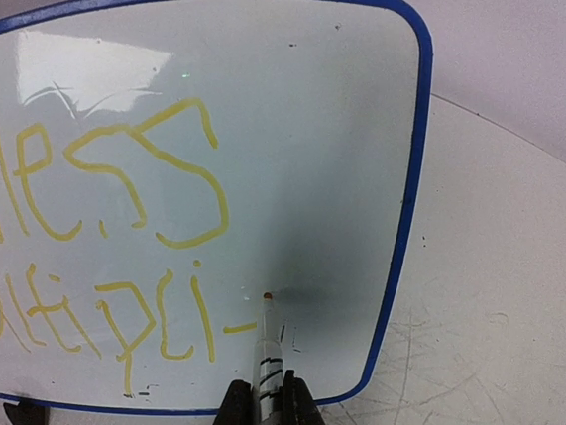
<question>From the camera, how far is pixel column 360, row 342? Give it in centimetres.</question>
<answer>15.6 centimetres.</answer>
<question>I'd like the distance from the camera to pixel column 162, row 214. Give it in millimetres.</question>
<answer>117 millimetres.</answer>
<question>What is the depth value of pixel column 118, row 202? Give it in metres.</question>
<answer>0.113 metres.</answer>
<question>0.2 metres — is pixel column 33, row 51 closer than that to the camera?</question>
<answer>Yep.</answer>
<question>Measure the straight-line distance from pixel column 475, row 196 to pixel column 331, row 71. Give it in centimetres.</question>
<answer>30.0 centimetres.</answer>
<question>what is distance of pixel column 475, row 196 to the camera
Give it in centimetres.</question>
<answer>33.2 centimetres.</answer>
